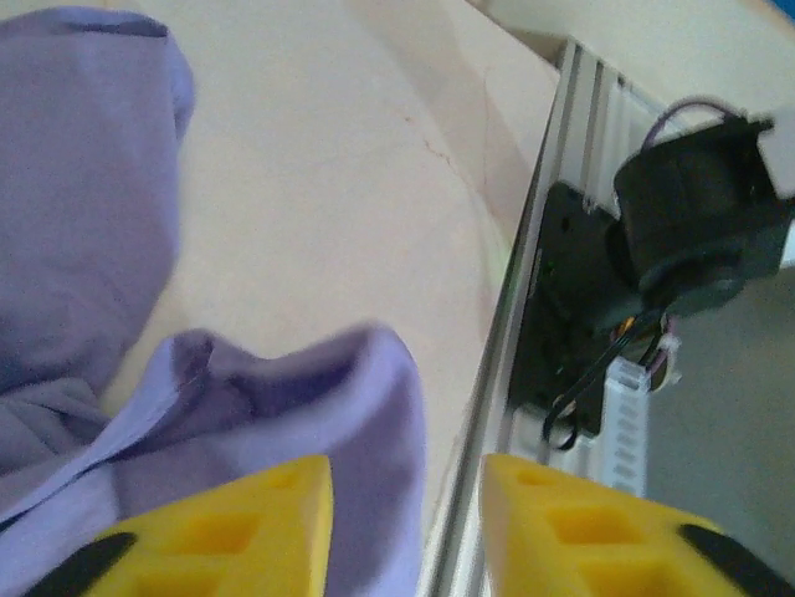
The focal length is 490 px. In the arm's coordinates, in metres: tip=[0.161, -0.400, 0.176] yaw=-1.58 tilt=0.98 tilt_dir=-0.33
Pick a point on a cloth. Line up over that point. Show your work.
Cloth: pixel (97, 86)
Where the gripper would land: (259, 514)
Error right in the image ≈ -0.109 m
Error up in the image ≈ 0.195 m
Image right, in the arm's axes = (cos(yaw), sin(yaw)) = (cos(-1.58), sin(-1.58)) = (-0.009, -1.000)
Image up, in the arm's axes = (-sin(yaw), cos(yaw)) = (1.000, -0.009)
Move = error right · image right + error up · image up = -0.109 · (-0.009, -1.000) + 0.195 · (1.000, -0.009) = (0.196, 0.107) m
New position = tip + move = (0.161, -0.400) + (0.196, 0.107) = (0.357, -0.293) m
Length of the move = √(0.196² + 0.107²) = 0.223 m
Lined up before moving (within 0.02 m)? 0.223 ≥ 0.02, so no
